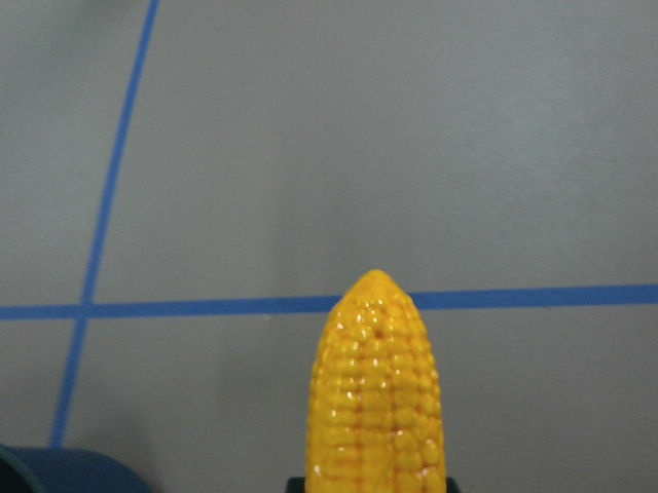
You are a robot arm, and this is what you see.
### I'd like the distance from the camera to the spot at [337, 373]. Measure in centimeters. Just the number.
13.3

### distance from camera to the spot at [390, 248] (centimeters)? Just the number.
28.8

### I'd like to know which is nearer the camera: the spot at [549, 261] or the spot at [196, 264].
spot at [549, 261]

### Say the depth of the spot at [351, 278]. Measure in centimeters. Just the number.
28.7

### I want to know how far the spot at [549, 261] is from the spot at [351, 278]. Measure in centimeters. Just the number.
11.2

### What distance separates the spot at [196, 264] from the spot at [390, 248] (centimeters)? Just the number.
13.0

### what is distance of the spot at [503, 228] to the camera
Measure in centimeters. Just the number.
27.4

